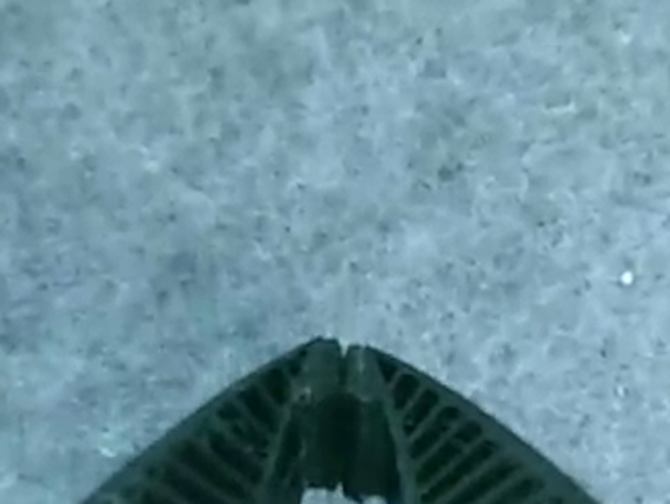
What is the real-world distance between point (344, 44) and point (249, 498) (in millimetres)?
96

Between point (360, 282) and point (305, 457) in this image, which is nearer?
point (305, 457)

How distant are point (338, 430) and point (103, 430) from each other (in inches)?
2.58

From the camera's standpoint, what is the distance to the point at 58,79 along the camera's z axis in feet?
0.57

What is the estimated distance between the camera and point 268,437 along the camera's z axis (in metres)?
0.11

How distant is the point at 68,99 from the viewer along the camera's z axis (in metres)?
0.17

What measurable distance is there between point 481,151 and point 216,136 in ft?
0.16

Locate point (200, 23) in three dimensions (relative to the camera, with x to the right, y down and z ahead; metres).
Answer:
(-0.025, -0.042, 0.173)

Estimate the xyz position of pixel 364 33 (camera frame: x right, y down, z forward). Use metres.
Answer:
(0.005, -0.041, 0.171)

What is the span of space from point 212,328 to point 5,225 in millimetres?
41

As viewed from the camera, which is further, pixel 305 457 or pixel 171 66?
pixel 171 66

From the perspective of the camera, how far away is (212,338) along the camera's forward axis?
6.79 inches

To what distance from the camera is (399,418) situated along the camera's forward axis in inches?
4.51

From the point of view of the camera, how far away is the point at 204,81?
17.2cm

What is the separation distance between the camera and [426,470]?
105mm

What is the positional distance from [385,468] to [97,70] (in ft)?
0.32

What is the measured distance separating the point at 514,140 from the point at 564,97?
0.01 m

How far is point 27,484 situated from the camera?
174mm

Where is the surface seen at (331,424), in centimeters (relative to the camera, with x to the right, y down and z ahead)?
(0.0, 2.2, 12.2)

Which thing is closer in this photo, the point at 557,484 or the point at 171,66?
the point at 557,484

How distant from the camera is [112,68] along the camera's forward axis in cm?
17.3
